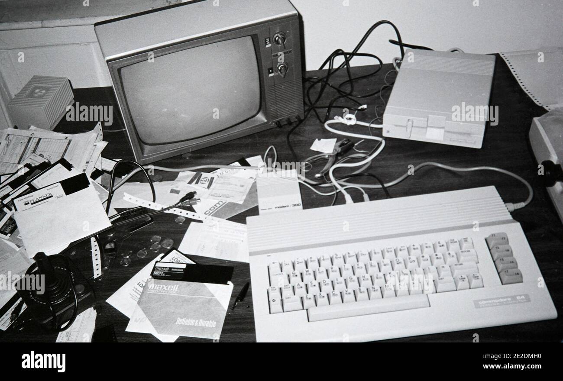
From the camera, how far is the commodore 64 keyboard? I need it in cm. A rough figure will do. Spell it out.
Eighty-seven centimetres
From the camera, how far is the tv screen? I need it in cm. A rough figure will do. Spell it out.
One hundred one centimetres
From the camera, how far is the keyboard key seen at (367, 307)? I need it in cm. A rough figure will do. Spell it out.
Eighty-three centimetres
